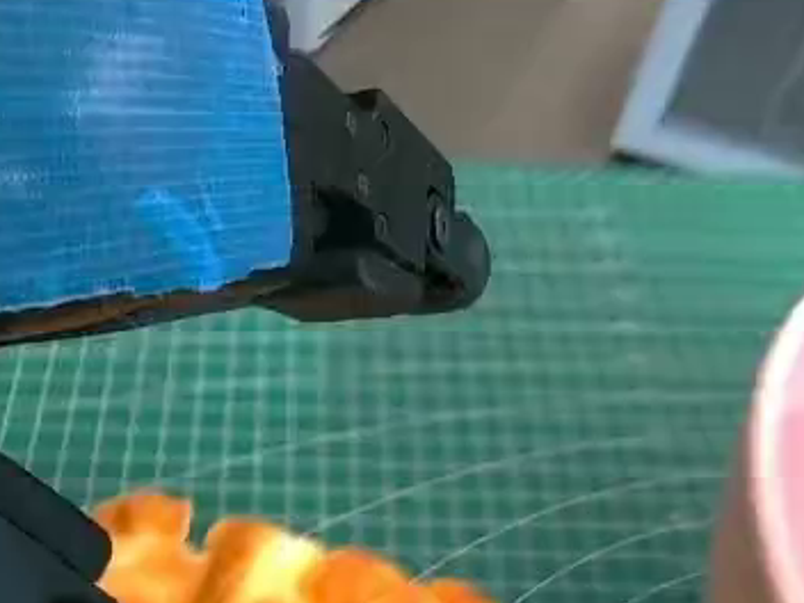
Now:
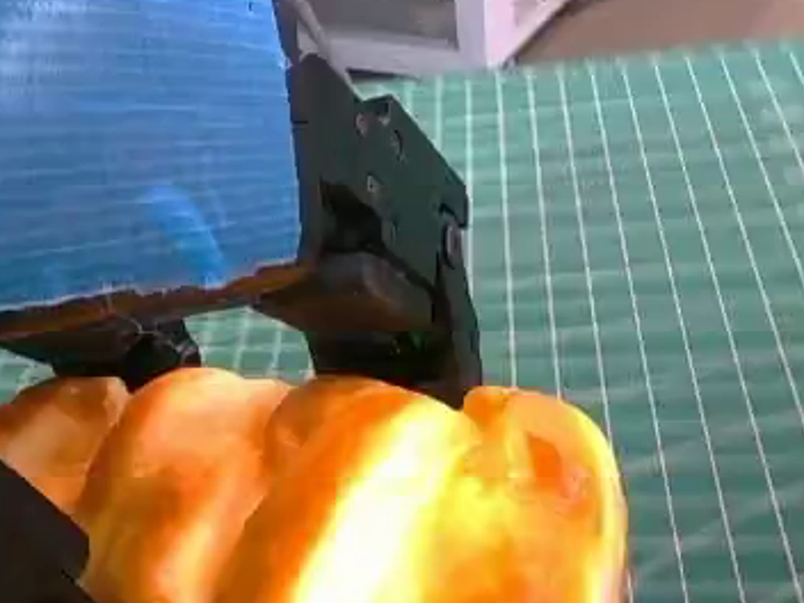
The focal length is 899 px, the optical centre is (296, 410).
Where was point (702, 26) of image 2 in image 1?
[502, 24]
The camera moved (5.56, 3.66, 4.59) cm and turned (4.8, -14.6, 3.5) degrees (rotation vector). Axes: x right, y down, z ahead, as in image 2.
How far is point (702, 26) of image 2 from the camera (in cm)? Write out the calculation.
Match in image 1: (502, 24)
Lens distortion: small
With the camera's turn undone = (502, 24) rotated by (-4.8, 14.6, -3.5) degrees = (728, 60)
Disparity in y = 60 - 26 = 34 px
Pixels from centre = 60 - 410 = -350 px
Depth = (focal length × move down - pixels from centre × move ahead) / disparity = (899 × 3.66 - (-350) × 4.59) / 34 = (3290.34 - (-1606.5)) / 34 = 4896.84 / 34 = 144.0 cm
